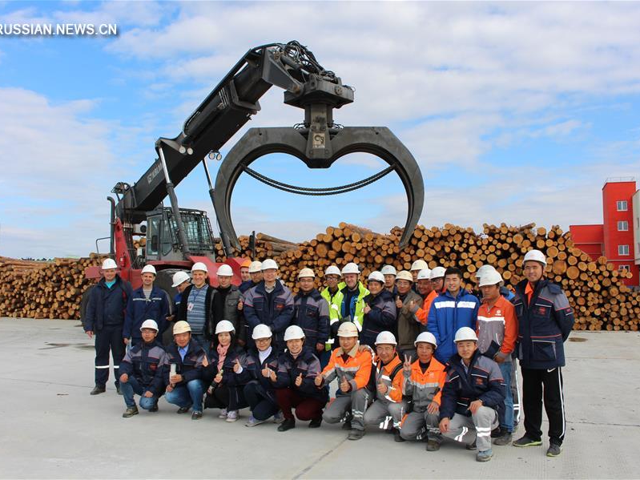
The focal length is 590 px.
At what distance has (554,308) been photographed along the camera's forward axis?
15.0 feet

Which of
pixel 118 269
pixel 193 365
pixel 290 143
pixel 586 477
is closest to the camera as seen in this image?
pixel 586 477

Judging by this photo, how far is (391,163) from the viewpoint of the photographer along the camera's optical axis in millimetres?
9916

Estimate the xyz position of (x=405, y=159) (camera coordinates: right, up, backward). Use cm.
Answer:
(144, 136, -985)

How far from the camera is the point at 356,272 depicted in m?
6.28

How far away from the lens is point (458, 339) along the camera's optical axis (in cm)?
468

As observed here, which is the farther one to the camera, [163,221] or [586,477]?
[163,221]

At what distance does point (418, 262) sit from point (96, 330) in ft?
13.0

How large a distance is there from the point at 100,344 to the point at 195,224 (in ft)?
14.7

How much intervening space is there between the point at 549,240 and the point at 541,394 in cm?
836

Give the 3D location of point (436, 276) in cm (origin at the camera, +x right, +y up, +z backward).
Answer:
(117, -37, -588)

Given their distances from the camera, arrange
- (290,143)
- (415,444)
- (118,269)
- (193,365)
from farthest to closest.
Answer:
(118,269)
(290,143)
(193,365)
(415,444)

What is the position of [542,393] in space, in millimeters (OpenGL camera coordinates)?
(1817, -1248, -4768)

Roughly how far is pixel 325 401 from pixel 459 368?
4.68 ft

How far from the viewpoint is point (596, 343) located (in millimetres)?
10754

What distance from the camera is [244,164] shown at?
10.6m

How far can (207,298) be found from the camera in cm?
657

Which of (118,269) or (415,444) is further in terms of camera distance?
(118,269)

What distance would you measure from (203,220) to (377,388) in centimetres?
709

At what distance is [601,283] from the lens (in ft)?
41.4

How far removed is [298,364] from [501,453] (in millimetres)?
1891

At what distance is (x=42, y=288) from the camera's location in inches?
720

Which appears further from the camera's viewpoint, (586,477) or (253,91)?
(253,91)
